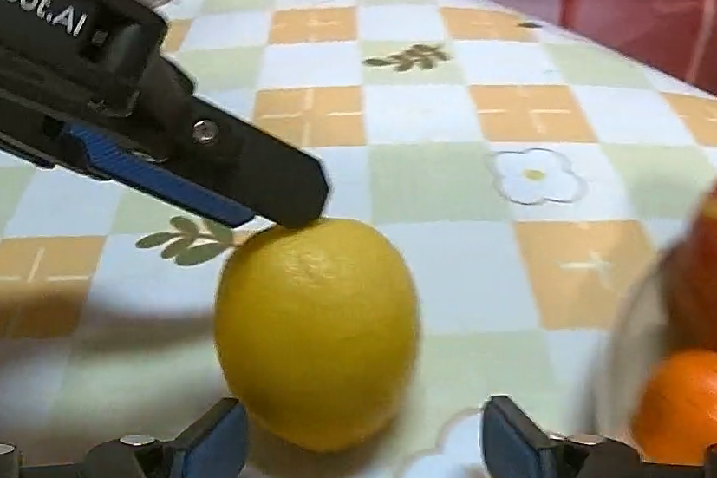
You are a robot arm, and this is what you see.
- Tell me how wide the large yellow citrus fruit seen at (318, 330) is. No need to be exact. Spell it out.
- five centimetres
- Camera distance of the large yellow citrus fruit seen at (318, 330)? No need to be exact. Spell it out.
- fifteen centimetres
